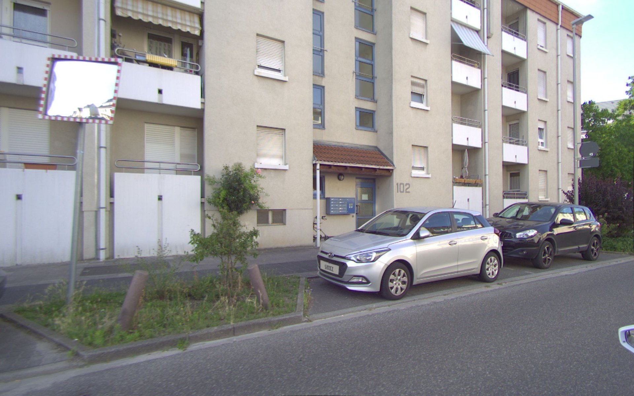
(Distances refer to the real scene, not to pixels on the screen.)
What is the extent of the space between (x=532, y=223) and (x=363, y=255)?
526cm

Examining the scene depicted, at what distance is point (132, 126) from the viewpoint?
370 inches

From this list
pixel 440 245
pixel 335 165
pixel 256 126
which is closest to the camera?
pixel 440 245

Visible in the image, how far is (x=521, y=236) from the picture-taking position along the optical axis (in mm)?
8036

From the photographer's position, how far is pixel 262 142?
10.2 m

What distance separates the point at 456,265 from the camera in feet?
19.9

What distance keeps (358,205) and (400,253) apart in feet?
26.5

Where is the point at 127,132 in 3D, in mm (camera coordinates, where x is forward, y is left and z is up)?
(9324, 5499, 1859)

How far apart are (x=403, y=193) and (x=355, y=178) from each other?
2.04m

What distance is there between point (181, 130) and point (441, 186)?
34.9 ft

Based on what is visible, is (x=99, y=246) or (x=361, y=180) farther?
(x=361, y=180)

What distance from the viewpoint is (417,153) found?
1380cm

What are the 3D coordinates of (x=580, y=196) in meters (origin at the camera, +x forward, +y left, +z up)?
(12.88, -10.35, 0.16)

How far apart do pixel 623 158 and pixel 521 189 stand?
796 inches

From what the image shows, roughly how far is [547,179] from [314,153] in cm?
1572

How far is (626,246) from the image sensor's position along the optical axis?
1094 cm

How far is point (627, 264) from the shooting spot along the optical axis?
8421mm

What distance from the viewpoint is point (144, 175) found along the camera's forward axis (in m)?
8.43

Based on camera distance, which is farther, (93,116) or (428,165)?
(428,165)

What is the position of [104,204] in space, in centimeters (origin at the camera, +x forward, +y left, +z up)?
(798, 529, -10)

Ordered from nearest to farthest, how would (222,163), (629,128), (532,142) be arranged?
1. (222,163)
2. (532,142)
3. (629,128)

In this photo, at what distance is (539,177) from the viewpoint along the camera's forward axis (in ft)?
61.9
